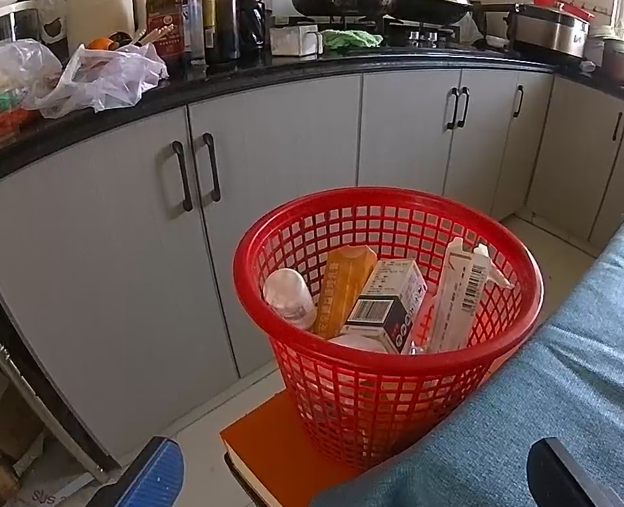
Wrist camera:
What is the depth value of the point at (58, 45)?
The point at (58, 45) sits about 67.7 centimeters away.
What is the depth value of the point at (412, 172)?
The point at (412, 172) sits about 108.6 centimeters away.
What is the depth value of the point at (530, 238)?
The point at (530, 238) sits about 162.3 centimeters away.
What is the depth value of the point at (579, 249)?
The point at (579, 249) sits about 156.2 centimeters away.
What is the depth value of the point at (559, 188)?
The point at (559, 188) sits about 157.0 centimeters away.
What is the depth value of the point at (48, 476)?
The point at (48, 476) sits about 73.7 centimeters away.
